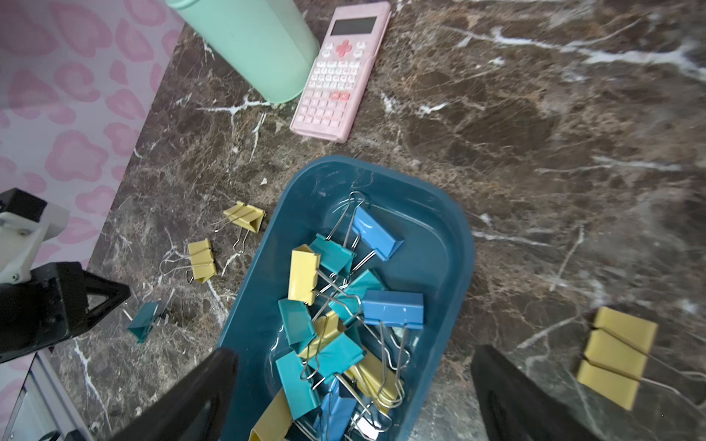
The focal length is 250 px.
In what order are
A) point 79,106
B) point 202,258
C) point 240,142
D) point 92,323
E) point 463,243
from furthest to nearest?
1. point 79,106
2. point 240,142
3. point 202,258
4. point 92,323
5. point 463,243

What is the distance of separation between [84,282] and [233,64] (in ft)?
0.871

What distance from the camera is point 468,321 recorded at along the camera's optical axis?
0.205 meters

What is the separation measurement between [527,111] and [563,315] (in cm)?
16.0

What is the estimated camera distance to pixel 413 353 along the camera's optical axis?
213 millimetres

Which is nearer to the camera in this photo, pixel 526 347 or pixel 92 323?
pixel 526 347

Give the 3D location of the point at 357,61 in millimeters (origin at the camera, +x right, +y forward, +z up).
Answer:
(9, 288, 174)

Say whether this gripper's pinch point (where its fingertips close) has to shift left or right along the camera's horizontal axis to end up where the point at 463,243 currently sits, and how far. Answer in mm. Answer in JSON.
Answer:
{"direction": "right", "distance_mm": 72}

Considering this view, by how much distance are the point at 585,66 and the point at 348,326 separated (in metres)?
0.292

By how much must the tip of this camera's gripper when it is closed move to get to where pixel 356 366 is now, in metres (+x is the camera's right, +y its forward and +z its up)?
(0.005, 0.116, -0.065)

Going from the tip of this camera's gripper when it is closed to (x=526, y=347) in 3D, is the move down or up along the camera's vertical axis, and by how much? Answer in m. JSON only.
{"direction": "down", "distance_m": 0.038}

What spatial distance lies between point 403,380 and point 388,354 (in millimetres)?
22

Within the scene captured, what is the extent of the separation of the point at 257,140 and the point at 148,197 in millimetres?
252

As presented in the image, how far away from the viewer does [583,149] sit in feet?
0.645

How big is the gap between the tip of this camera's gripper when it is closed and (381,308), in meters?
0.120

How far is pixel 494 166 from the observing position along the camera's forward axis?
0.723 ft

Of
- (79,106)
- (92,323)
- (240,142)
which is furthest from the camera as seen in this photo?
(79,106)

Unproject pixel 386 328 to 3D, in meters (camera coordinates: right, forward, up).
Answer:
(0.033, 0.220, -0.089)

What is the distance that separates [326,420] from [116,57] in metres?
0.683

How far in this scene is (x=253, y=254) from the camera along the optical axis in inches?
12.37

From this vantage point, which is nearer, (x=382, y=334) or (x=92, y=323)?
(x=382, y=334)

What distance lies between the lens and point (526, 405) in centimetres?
6.7

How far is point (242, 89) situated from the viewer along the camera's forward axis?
1.294 feet

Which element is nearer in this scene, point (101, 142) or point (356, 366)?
point (356, 366)

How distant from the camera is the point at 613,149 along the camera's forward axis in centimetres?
18.9

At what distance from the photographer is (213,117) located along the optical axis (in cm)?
41.0

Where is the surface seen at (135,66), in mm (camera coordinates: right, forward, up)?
(-437, 504, 294)
